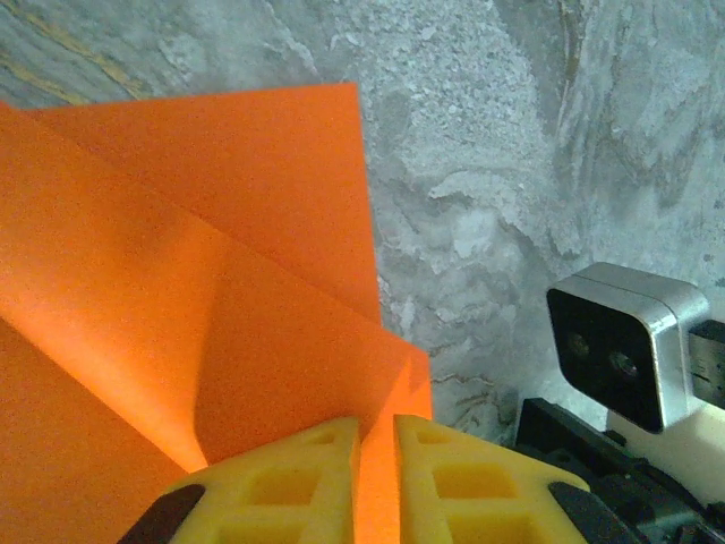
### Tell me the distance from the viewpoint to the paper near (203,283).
2.7 inches

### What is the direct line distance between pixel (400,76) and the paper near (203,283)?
2.7 inches

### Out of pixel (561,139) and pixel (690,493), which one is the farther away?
pixel (561,139)

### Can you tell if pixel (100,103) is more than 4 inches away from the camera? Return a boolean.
false

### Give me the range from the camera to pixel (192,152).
2.8 inches

